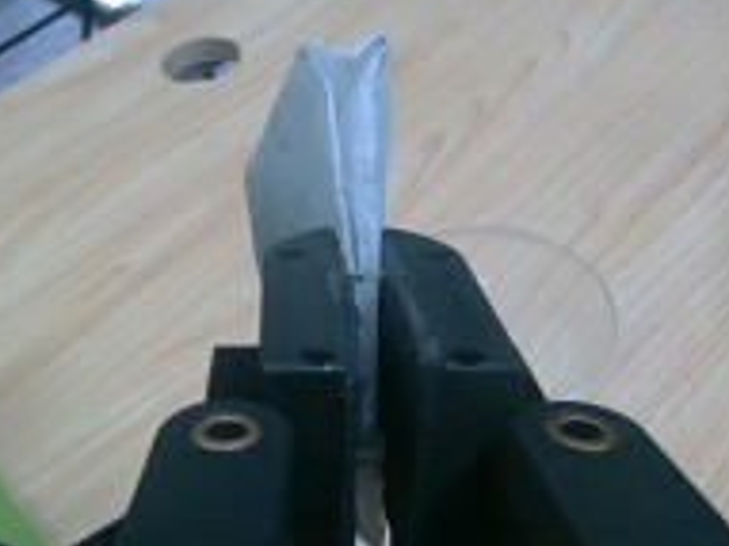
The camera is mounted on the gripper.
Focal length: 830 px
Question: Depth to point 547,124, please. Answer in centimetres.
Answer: I'd estimate 44.5 cm.

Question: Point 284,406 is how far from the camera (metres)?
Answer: The depth is 0.079 m.

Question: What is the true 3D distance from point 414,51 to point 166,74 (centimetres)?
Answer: I get 15.1 cm.

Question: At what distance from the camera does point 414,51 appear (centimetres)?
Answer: Its depth is about 49.6 cm.

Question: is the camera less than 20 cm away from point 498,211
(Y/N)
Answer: N

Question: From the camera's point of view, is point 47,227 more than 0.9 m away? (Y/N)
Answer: N

